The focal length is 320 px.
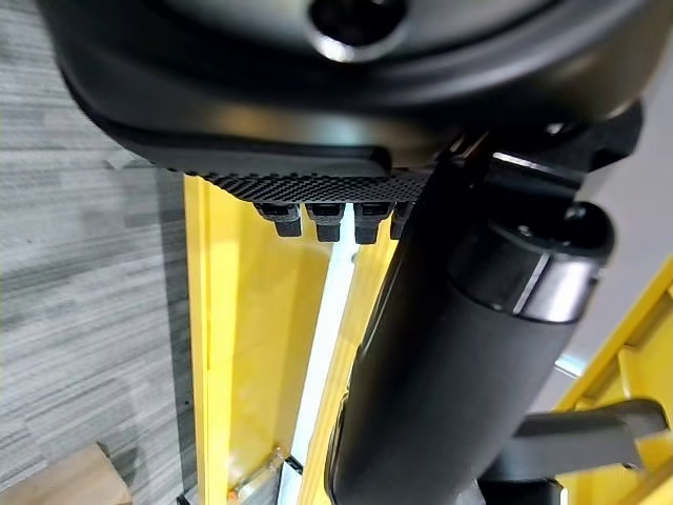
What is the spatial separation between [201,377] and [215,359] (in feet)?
0.188

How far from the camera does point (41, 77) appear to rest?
19.43 inches

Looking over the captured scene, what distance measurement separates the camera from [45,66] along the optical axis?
0.494 meters

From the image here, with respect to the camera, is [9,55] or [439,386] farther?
[9,55]

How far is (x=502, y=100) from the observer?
0.042 meters

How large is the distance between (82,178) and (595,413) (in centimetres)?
81.3

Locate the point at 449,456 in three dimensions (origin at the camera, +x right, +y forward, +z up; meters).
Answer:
(0.019, 0.063, -0.038)

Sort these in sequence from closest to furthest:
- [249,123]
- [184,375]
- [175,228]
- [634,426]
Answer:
1. [249,123]
2. [634,426]
3. [175,228]
4. [184,375]

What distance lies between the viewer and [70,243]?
24.02 inches

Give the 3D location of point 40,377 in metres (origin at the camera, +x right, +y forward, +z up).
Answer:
(-0.635, 0.649, -0.232)

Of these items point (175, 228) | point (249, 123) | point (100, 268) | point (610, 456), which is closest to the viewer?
point (249, 123)

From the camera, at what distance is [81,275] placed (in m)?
0.642

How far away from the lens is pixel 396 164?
0.060 meters

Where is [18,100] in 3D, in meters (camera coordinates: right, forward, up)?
(-0.514, 0.483, 0.252)

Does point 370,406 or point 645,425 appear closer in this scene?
point 370,406

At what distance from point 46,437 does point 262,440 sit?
0.605m

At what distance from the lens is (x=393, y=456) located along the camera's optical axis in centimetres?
6.8

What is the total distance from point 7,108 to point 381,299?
2.336ft

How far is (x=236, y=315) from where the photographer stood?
768 millimetres

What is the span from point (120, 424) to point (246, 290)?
0.509 metres

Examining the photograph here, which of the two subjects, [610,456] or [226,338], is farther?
[226,338]

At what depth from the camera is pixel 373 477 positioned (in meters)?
0.075

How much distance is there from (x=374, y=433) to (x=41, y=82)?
28.69 inches
